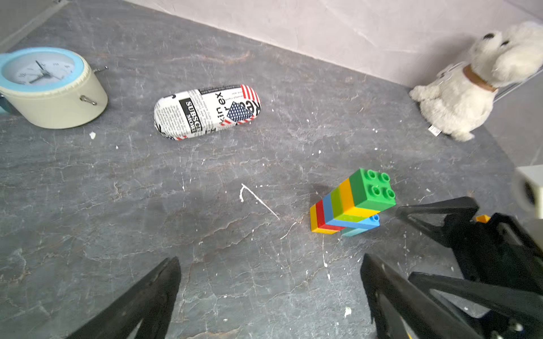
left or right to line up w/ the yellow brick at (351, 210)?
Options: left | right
right

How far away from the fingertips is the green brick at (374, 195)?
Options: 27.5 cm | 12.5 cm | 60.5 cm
12.5 cm

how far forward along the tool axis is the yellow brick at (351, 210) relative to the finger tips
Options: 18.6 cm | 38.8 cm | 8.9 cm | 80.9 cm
8.9 cm

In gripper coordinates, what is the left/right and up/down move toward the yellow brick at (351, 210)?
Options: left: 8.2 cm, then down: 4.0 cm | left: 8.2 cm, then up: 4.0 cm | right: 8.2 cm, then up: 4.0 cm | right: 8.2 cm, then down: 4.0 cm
right: 8.2 cm, then down: 4.0 cm

